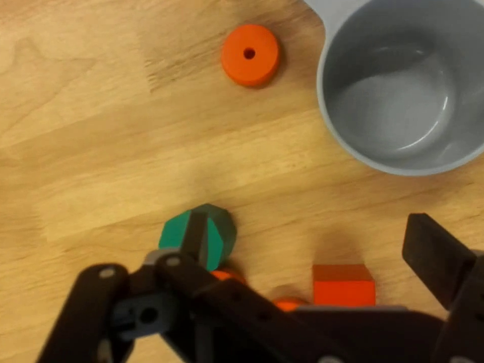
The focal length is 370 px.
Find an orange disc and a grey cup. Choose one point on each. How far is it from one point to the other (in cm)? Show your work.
Orange disc: at (251, 47), depth ≈ 22.7 cm
Grey cup: at (422, 67), depth ≈ 21.3 cm
Offset in the image plane ≈ 9.9 cm
Depth offset = 22.7 - 21.3 = 1.4 cm
Total distance = √(offset in the image plane² + depth offset²) = √(9.9² + 1.4²) = 10.0 cm
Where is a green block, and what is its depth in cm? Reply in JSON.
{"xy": [222, 231], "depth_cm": 21.5}
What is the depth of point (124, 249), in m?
0.260
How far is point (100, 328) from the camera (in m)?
0.086
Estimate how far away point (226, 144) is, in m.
0.243
